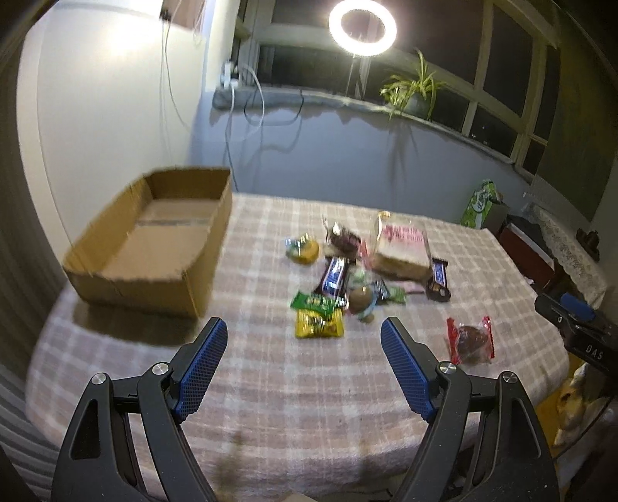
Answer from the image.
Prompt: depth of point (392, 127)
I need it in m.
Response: 0.701 m

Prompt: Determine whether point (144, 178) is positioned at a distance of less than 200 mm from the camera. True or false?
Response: false

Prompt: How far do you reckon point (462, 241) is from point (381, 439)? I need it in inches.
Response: 16.6 in

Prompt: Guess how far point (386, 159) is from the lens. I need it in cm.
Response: 77.8 cm

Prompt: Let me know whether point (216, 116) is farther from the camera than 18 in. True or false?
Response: true

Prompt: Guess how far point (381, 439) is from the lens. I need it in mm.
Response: 146 mm

